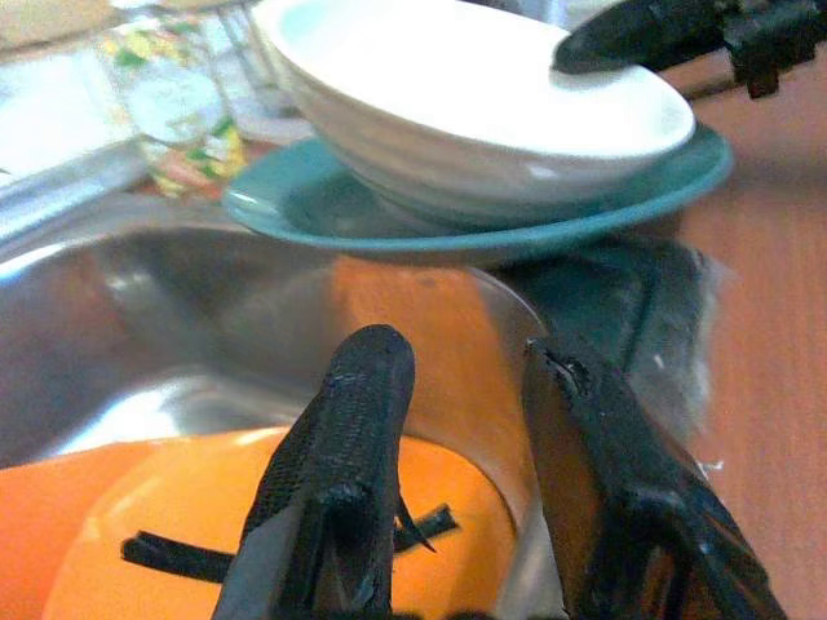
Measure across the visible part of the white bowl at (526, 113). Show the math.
Real size ~ 14.8 cm
Opposite edges: (303, 113), (691, 113)
Size in pixels = 691 - 303 = 388 px
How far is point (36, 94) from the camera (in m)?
0.41
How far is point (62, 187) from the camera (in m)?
0.41
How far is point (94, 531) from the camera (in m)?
0.28
